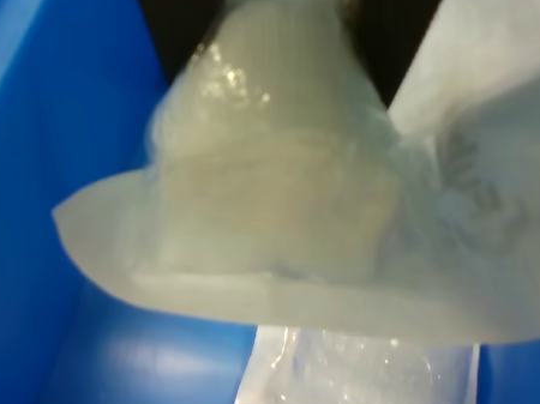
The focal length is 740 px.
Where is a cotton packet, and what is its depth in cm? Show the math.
Location: (318, 390)
Edge pixels: (240, 387), (475, 387)
Size in the image = 475 - 240 = 235 px
Actual size ≈ 6.7 cm
Distance from the camera = focal length * actual size / size in the image = 740 * 6.7 / 235 = 21.1 cm
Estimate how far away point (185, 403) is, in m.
0.222
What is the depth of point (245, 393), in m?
0.220
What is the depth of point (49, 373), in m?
0.221
